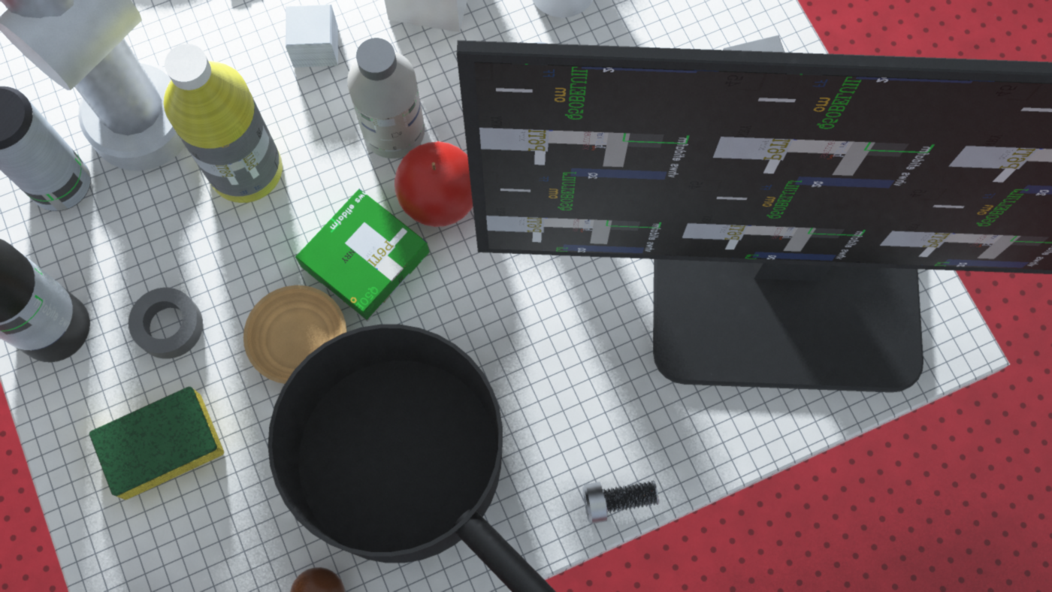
The actual distance between the bolt at <617, 499> and pixel <464, 155> is close to 30.2 centimetres.
The actual distance between the bowl at <289, 329> and pixel <475, 200> is close to 24.4 centimetres.
The actual distance between pixel <225, 153> and pixel <867, 261> is close to 50.0 centimetres.
The actual distance between the pot at <394, 450> and the monitor at <765, 191> is close to 36.5 centimetres.
The actual distance between pixel <355, 499> and pixel <457, 140> is close to 32.0 centimetres.
The range from the camera to the bowl at <289, 329> is 96.6 centimetres.
The camera's distance to the bolt at <617, 499> comes out to 90.7 centimetres.
